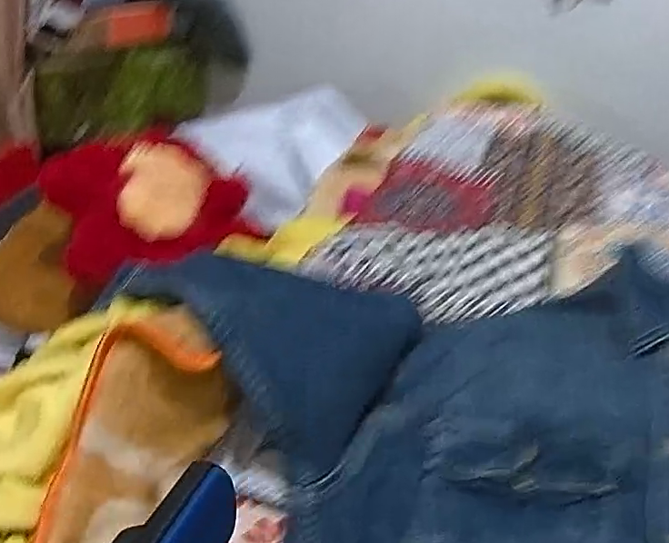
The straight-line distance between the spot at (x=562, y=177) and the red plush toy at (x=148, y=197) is 23 inches.
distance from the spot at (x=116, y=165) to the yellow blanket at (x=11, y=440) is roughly 16 inches
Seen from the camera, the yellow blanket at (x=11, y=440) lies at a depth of 15 inches.
